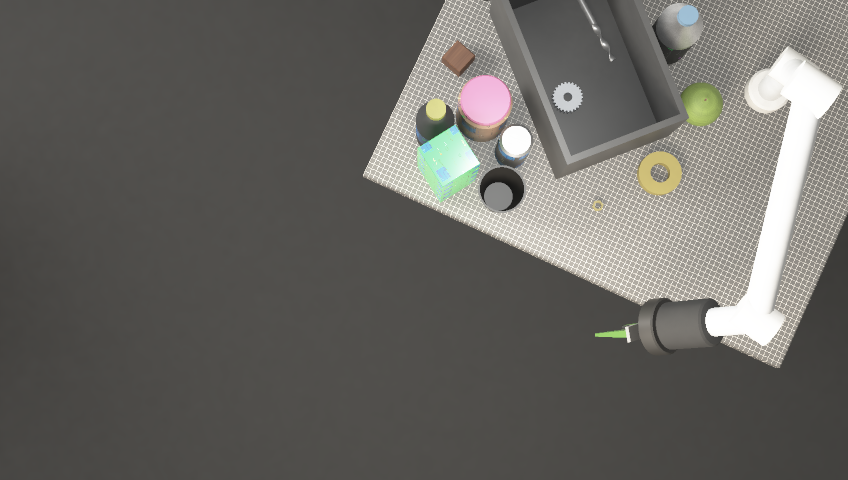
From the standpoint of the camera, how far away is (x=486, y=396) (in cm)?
290.6

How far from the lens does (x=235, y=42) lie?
2.972 meters

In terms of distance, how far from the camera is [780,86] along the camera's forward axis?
2.067 meters

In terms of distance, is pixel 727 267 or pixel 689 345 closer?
pixel 689 345

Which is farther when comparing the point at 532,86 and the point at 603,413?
the point at 603,413

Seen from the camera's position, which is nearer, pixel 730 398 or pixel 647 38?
pixel 647 38

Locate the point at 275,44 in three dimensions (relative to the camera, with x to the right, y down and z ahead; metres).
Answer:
(-0.331, -0.436, 2.972)

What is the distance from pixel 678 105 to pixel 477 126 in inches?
12.12

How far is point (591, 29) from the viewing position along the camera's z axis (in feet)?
7.251

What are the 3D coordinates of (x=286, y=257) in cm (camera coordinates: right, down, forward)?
(-30.2, 3.8, 293.0)

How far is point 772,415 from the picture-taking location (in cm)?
290.4

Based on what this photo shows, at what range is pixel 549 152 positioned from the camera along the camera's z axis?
2.148m

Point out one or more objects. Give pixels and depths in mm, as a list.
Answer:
- jar (483, 108): 2046 mm
- can (513, 145): 2060 mm

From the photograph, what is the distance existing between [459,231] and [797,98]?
51.05 inches

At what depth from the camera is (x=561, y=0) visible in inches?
87.17

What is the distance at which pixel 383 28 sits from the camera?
2.976 m

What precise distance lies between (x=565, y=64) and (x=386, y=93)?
82.3cm

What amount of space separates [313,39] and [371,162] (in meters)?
0.858
